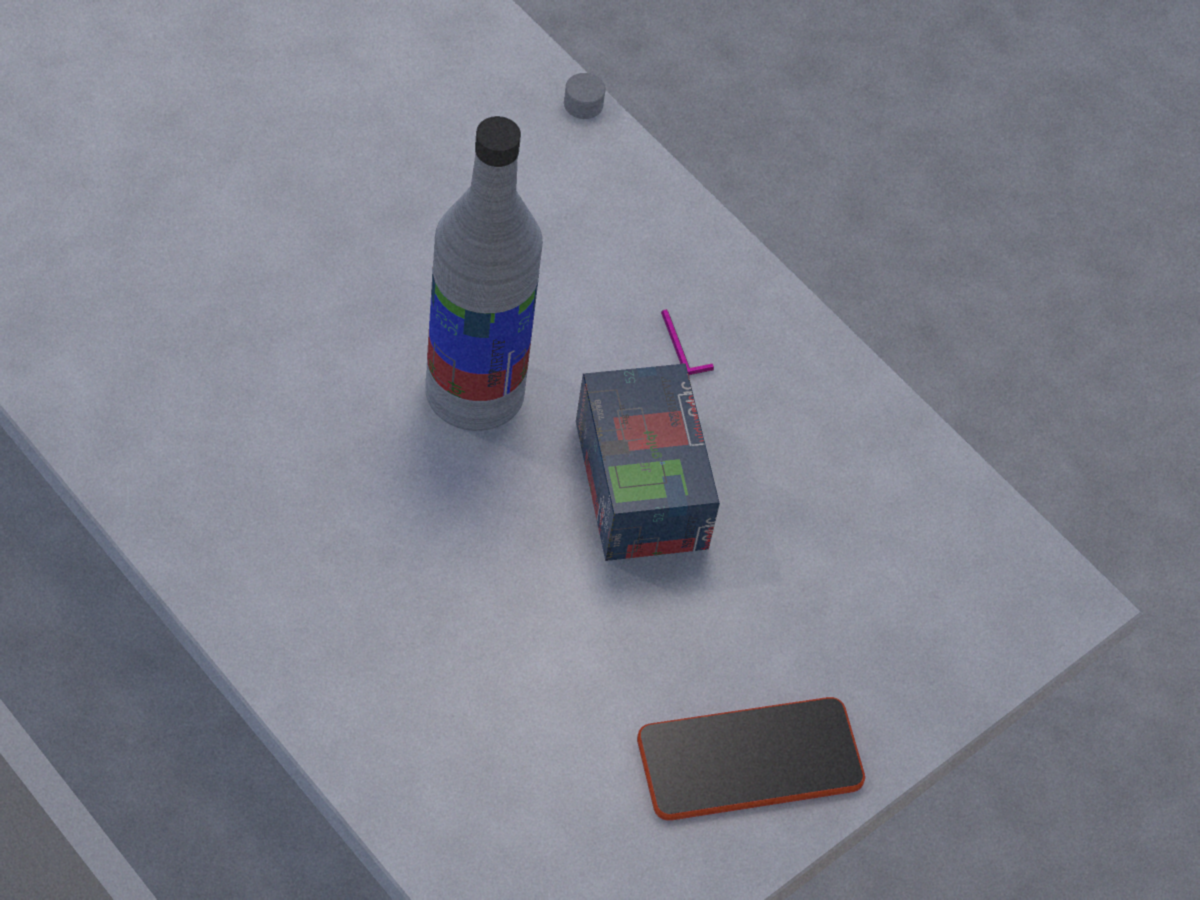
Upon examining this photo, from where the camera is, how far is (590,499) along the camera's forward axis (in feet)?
6.465

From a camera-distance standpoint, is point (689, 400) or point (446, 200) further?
point (446, 200)

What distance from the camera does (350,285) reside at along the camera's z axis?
81.06 inches

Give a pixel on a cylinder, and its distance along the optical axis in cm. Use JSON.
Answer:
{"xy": [584, 95], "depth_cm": 216.0}

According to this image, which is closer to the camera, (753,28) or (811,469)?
(811,469)

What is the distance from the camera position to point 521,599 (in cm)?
191.8

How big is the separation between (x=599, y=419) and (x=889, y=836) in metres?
0.921

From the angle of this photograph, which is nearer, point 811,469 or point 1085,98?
point 811,469

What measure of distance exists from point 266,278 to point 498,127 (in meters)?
0.354

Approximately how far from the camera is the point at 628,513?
1890 millimetres

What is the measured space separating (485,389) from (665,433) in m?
0.137

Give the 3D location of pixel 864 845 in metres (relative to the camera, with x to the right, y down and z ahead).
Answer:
(0.269, 0.402, 2.691)

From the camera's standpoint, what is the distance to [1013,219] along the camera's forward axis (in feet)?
10.375

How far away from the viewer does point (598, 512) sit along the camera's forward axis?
1949 mm

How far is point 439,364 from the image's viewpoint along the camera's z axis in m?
1.945

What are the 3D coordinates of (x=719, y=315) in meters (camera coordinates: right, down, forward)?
(0.094, -0.105, 2.076)

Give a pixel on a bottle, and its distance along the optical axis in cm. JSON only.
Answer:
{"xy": [484, 290], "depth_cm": 184.8}

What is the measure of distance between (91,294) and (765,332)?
0.522 m

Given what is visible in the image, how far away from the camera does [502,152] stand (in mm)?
1759
